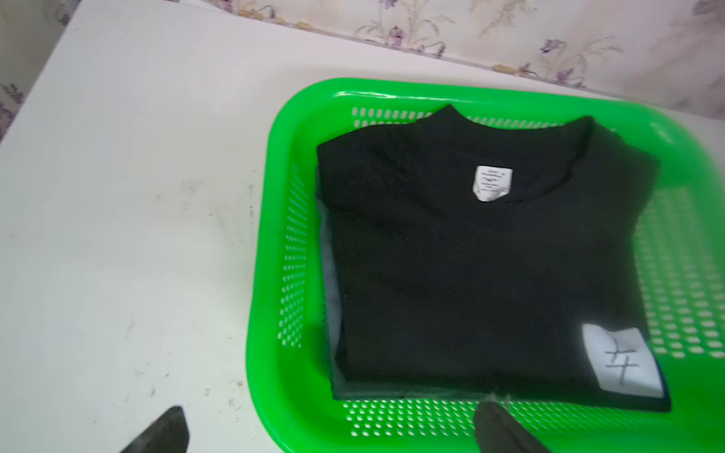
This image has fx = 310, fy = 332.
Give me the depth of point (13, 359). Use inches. 9.1
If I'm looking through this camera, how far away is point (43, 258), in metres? 0.261
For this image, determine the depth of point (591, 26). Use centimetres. 41.1
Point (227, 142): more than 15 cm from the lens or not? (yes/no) Yes
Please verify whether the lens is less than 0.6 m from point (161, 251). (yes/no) Yes
